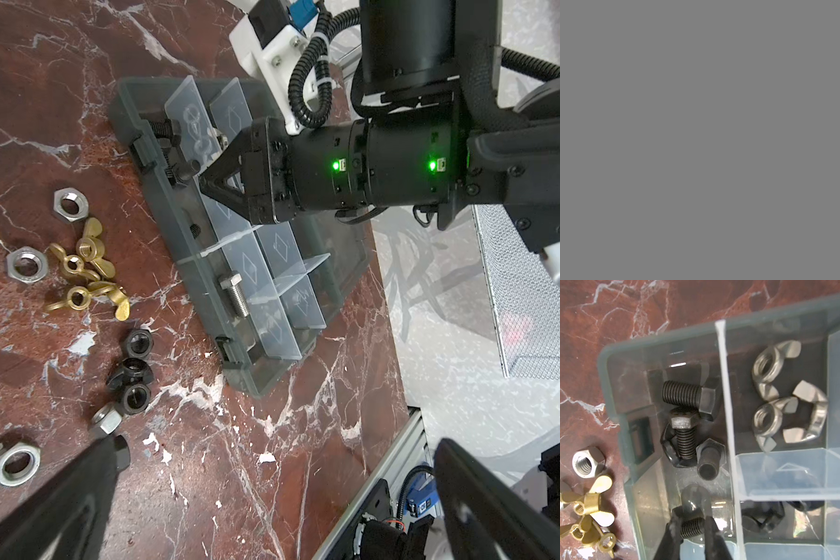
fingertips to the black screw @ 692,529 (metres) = 0.055
